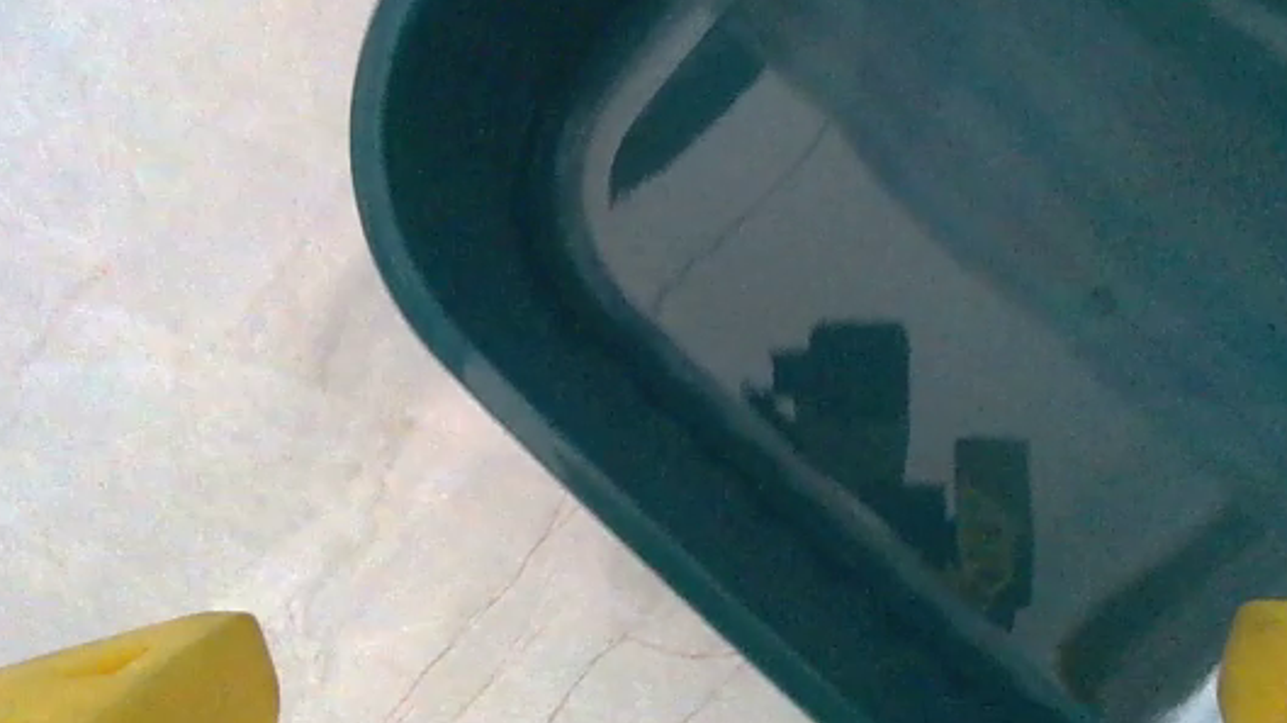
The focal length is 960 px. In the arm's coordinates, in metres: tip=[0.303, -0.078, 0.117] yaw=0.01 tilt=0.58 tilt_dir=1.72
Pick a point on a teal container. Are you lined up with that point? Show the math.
Teal container: pixel (937, 147)
Where the gripper would land: (776, 556)
Error right in the picture ≈ 0.033 m
Error up in the picture ≈ 0.078 m
Picture right, in the arm's axes = (cos(yaw), sin(yaw)) = (cos(0.01), sin(0.01)) = (1.000, 0.010)
Picture up, in the arm's axes = (-sin(yaw), cos(yaw)) = (-0.010, 1.000)
Move = error right * picture right + error up * picture up = 0.033 * (1.000, 0.010) + 0.078 * (-0.010, 1.000) = (0.032, 0.078) m
Goal = tip + move = (0.303, -0.078) + (0.032, 0.078) = (0.335, 0.000) m
Length of the move = sqrt(0.032^2 + 0.078^2) = 0.084 m
Lined up (within 0.02 m)? 0.084 >= 0.02, so no
